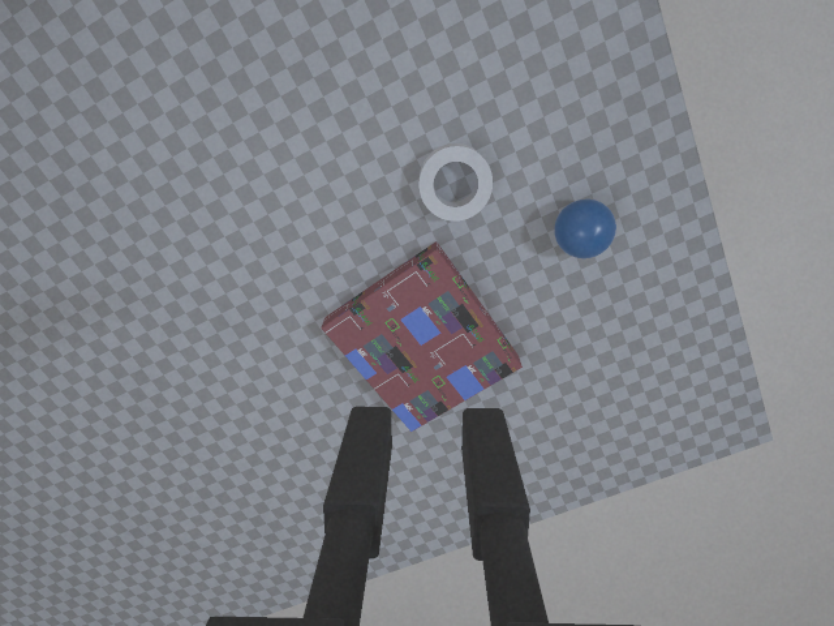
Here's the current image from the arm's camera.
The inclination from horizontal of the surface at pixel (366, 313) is 0 degrees.
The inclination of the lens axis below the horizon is 66 degrees.
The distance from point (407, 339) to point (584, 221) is 0.160m.
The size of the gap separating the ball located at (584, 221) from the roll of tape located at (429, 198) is 0.052m.
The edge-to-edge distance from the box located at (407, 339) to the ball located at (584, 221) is 0.075m.
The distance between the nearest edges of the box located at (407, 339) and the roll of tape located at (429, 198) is 0.022m.
